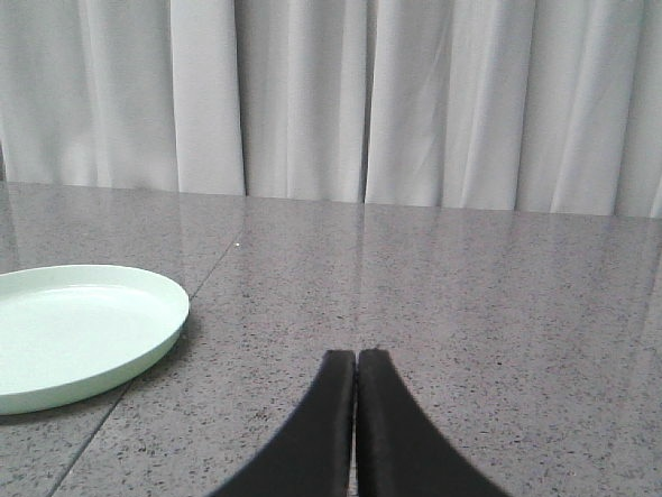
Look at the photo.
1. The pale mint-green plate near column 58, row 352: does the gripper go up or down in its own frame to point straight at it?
It's down.
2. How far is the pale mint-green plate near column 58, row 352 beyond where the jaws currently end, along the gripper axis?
17.3 centimeters or so.
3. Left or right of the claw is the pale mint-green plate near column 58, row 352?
Left, as far as I can tell.
